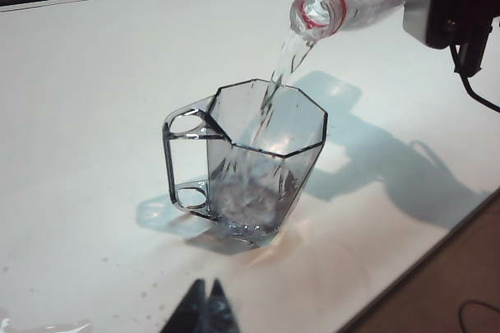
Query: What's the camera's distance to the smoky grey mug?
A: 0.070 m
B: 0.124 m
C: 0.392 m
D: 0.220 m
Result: D: 0.220 m
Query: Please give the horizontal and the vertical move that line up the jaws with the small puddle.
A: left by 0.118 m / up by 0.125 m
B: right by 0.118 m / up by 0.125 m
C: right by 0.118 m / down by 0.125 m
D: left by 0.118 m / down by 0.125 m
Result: D: left by 0.118 m / down by 0.125 m
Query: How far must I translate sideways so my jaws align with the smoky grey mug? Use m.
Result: right by 0.016 m
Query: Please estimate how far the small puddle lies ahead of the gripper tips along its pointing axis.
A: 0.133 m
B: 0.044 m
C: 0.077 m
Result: C: 0.077 m
